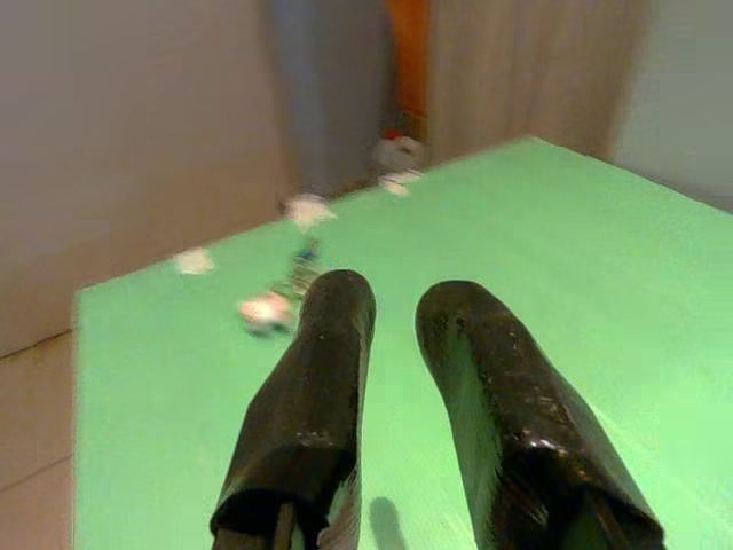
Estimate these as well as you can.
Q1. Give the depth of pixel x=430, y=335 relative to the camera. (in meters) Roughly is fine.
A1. 0.10

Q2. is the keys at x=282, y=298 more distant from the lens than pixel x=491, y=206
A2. no

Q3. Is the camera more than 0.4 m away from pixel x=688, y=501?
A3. no

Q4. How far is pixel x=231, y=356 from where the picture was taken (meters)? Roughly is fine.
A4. 0.38

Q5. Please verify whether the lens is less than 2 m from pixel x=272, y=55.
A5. yes

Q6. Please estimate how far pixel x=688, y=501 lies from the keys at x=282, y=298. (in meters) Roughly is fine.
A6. 0.32

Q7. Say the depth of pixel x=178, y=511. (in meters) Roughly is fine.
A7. 0.28

